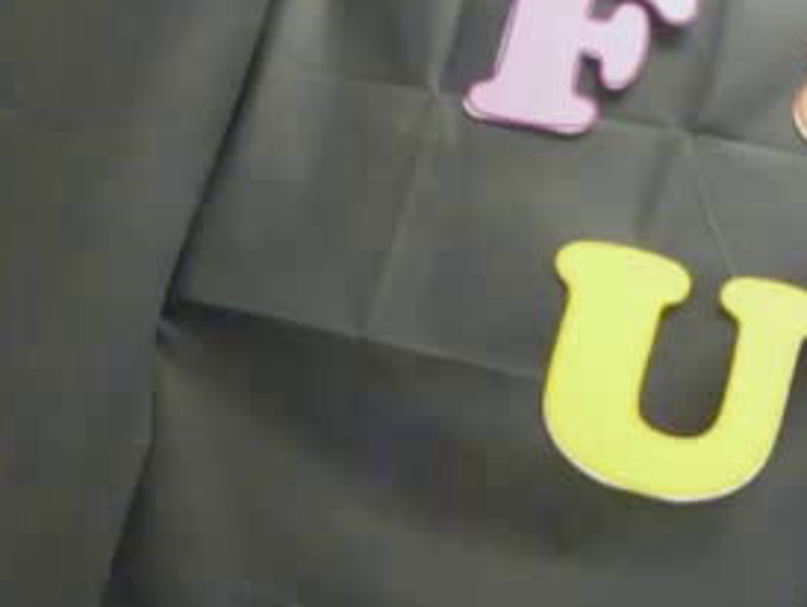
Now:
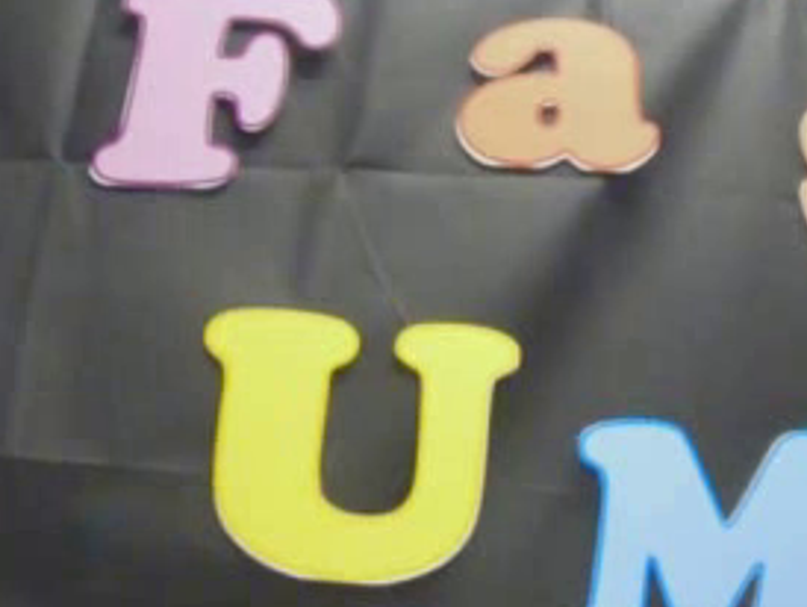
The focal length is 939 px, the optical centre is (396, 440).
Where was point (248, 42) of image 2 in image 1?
[614, 9]
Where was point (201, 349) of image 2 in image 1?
[551, 270]
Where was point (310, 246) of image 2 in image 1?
[656, 195]
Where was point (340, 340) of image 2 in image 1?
[673, 281]
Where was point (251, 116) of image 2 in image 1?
[613, 75]
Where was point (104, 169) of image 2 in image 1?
[477, 103]
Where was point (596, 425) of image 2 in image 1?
out of view
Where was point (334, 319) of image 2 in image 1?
[670, 262]
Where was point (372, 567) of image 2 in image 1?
[671, 484]
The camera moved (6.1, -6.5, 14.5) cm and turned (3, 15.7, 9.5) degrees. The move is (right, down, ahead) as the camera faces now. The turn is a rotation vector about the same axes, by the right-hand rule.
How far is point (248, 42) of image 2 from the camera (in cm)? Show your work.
Match in image 1: (614, 9)
Lens distortion: too large to triangulate
Depth by eye ~ 112.4 cm
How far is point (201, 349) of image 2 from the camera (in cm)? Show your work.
Match in image 1: (551, 270)
Lens distortion: too large to triangulate
Depth by eye ~ 104.6 cm
